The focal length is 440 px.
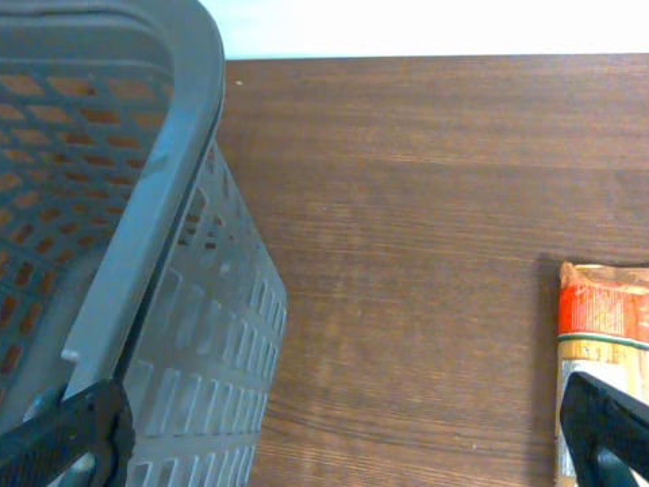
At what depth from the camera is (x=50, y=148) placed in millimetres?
308

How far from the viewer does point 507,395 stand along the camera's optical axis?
349 millimetres

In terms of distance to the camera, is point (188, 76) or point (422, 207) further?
point (422, 207)

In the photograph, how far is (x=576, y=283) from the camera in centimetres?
34.6

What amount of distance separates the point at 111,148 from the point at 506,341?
0.336 metres

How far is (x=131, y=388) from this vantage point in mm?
156

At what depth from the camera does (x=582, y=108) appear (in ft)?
1.446

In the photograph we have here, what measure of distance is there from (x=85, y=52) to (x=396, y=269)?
29.6cm

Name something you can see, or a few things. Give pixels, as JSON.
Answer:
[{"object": "grey plastic mesh basket", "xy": [118, 203]}]

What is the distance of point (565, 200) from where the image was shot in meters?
0.405

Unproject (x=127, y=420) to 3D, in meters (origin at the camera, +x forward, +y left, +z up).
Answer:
(0.099, 0.043, -0.039)

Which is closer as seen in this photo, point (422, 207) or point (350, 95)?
point (422, 207)

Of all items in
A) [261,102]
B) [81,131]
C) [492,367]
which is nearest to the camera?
[81,131]

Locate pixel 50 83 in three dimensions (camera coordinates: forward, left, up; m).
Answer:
(0.238, 0.144, 0.084)

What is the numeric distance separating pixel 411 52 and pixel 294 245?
27.6cm

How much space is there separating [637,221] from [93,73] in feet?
1.430

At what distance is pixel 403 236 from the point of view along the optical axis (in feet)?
1.400

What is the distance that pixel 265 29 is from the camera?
1.743ft
